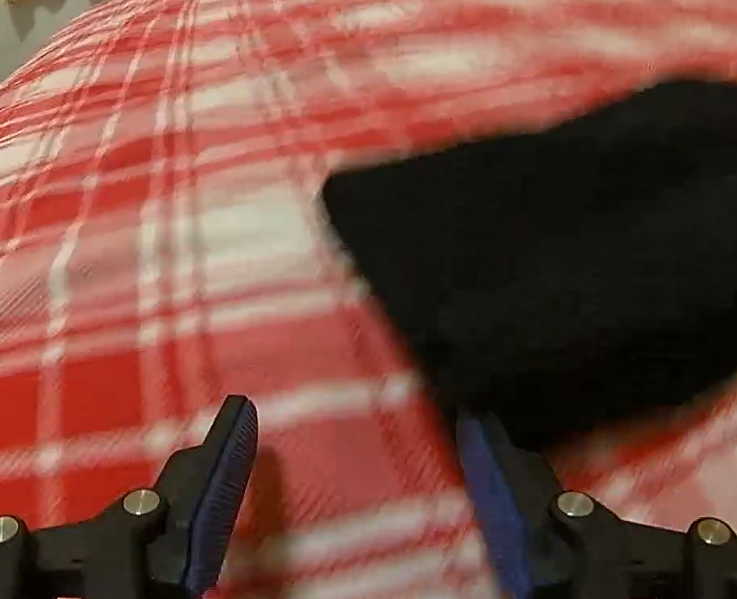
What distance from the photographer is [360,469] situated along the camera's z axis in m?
0.124

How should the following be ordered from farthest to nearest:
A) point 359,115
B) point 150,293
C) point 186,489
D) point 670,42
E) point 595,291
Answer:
point 670,42 > point 359,115 > point 150,293 > point 595,291 > point 186,489

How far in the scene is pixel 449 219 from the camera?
0.164m

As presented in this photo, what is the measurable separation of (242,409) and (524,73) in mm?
288

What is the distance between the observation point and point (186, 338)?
150 millimetres

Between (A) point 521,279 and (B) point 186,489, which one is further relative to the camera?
(A) point 521,279

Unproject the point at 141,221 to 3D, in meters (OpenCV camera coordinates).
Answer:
(-0.097, -0.033, 0.193)

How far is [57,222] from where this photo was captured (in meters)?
0.196

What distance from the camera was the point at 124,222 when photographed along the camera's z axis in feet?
0.631

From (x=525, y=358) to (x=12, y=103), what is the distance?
481 mm

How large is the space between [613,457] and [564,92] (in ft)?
0.743

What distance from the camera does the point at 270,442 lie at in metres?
0.128

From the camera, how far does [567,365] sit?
0.390 ft

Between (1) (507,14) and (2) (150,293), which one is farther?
(1) (507,14)

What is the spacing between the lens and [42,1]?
1572 millimetres

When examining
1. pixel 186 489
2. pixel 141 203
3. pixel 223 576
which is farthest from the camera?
pixel 141 203

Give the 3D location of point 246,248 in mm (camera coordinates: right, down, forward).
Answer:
(-45, -19, 179)

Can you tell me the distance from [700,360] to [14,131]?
43.9 cm

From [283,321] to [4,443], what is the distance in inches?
4.00

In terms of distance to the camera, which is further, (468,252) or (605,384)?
(468,252)

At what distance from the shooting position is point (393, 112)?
0.860 feet

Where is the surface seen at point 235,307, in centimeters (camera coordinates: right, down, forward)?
(-4.4, 0.3, 15.9)

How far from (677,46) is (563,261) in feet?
1.204
